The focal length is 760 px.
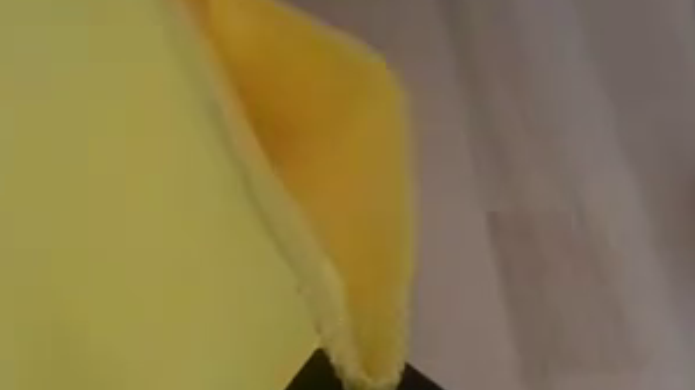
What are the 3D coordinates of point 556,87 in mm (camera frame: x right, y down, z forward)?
(63, -32, 240)

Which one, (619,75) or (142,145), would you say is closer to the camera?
(142,145)

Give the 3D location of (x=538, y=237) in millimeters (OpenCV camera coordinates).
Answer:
(52, 12, 213)

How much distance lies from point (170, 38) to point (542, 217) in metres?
0.12

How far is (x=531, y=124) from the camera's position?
231 millimetres

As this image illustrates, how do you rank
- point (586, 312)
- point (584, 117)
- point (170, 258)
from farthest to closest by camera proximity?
point (584, 117) → point (586, 312) → point (170, 258)

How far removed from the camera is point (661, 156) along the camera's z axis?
0.24 m

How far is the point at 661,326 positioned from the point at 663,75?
3.38 inches

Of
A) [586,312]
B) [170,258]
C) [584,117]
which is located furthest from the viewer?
[584,117]

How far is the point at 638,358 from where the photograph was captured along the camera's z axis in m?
0.20

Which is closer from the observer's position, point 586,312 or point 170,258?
point 170,258

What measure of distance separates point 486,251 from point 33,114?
0.413 feet

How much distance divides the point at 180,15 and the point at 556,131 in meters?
0.12

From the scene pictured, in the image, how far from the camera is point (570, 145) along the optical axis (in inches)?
9.06

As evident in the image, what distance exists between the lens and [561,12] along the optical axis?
0.26 meters

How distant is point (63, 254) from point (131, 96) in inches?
1.88

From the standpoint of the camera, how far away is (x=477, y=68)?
23.6cm

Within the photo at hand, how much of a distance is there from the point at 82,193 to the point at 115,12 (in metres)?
0.06

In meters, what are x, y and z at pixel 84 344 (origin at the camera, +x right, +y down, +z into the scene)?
(-0.061, 0.035, 0.169)

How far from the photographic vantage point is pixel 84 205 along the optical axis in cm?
18.5

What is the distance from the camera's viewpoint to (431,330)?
192mm

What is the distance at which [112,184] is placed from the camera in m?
0.19
